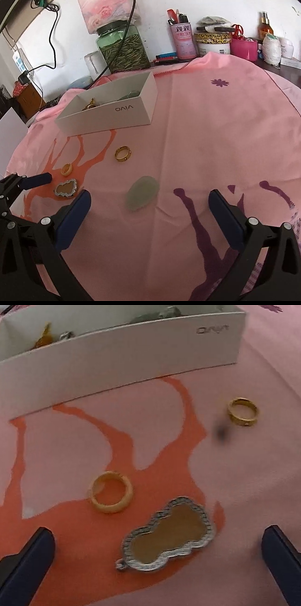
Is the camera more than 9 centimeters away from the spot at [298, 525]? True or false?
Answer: True.
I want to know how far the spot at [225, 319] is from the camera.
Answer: The depth is 15.1 centimeters.
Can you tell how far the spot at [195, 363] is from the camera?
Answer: Close to 17.7 centimeters.
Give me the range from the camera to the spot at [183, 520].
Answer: The camera is 11.4 centimeters from the spot at [183, 520].
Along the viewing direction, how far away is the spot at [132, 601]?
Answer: 9.8 centimeters.
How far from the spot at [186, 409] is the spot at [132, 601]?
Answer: I'd say 11.7 centimeters.
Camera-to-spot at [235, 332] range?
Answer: It's roughly 16.2 centimeters from the lens.
